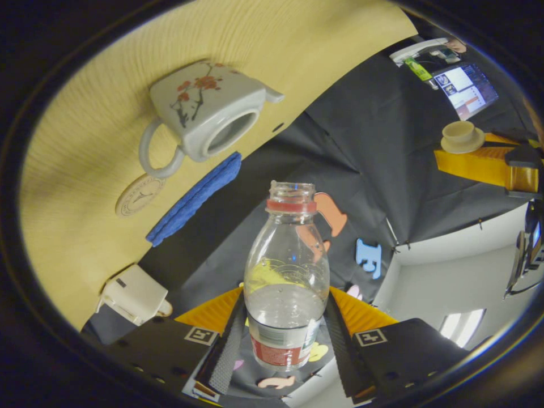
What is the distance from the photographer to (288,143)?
896 mm

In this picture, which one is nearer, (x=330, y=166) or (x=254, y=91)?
(x=254, y=91)

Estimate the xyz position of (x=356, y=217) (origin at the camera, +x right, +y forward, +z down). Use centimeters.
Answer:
(53.5, 107.9, 9.5)

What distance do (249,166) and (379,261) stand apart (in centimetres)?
123.0

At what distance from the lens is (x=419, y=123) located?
26.11 inches

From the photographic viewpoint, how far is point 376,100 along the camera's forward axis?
68.9 cm

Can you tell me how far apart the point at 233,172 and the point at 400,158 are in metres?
1.020

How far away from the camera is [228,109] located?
84 mm

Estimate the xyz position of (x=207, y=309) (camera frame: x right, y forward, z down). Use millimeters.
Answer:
(-43, 93, 75)

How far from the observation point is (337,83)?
69.7cm

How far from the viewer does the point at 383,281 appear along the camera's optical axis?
1.195 m

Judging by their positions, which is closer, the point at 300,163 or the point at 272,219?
the point at 272,219

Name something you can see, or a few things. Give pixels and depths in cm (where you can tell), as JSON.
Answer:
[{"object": "bottle", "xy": [287, 272], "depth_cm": 9.7}, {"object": "cream teapot lid", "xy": [460, 136]}]

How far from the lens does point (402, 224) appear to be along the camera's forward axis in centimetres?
122.2

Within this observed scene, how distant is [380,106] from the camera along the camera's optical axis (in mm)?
710

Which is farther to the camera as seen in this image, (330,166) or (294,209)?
(330,166)

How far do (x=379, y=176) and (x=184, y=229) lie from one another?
1104 millimetres

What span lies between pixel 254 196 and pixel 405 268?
2750mm
